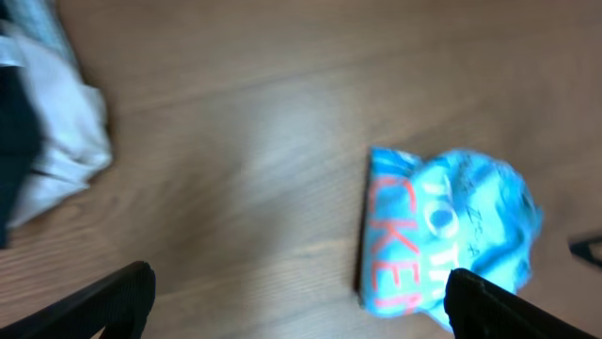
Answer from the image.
(1) In this photo, is the gripper on the right or the left side of the black garment near <20, 128>?
Solution: right
(2) Which way should someone move the cream garment near <68, 104> so it appears centred left-to-right in the photo, with the camera unchanged?
Solution: right
